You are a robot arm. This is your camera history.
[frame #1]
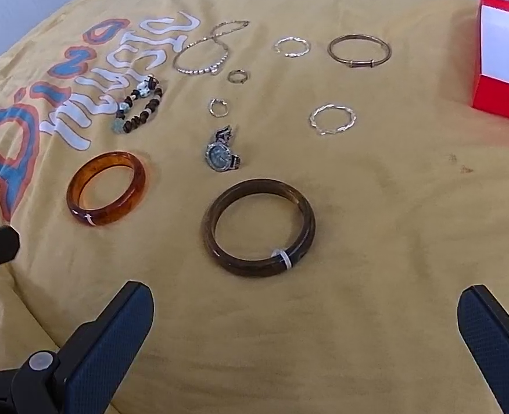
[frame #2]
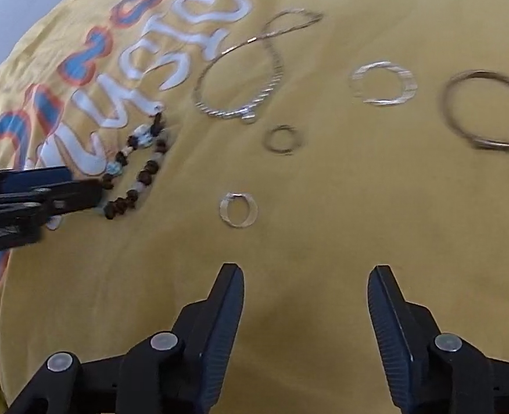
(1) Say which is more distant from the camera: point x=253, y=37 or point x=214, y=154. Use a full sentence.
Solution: Of point x=253, y=37 and point x=214, y=154, the one farther from the camera is point x=253, y=37.
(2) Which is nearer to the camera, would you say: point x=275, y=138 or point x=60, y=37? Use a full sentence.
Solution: Of point x=275, y=138 and point x=60, y=37, nearest the camera position is point x=275, y=138.
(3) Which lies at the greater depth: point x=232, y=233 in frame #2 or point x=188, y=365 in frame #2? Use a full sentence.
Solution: Comparing how far point x=232, y=233 in frame #2 and point x=188, y=365 in frame #2 are from the camera, the farther is point x=232, y=233 in frame #2.
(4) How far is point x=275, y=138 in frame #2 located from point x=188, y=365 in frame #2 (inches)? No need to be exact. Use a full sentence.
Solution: The direct distance between point x=275, y=138 in frame #2 and point x=188, y=365 in frame #2 works out to 7 inches.
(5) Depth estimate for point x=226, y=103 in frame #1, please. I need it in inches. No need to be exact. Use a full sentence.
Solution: The scene depth at point x=226, y=103 in frame #1 is 13 inches.
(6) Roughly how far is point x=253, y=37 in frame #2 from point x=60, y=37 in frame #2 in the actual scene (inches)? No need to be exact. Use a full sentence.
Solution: Point x=253, y=37 in frame #2 and point x=60, y=37 in frame #2 sit about 15 inches from each other.
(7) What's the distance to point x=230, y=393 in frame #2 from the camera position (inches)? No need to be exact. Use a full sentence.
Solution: The distance between the lens and point x=230, y=393 in frame #2 is 6 inches.
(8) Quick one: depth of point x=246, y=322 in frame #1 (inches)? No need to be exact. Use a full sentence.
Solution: By my estimate, point x=246, y=322 in frame #1 is 8 inches from the camera.
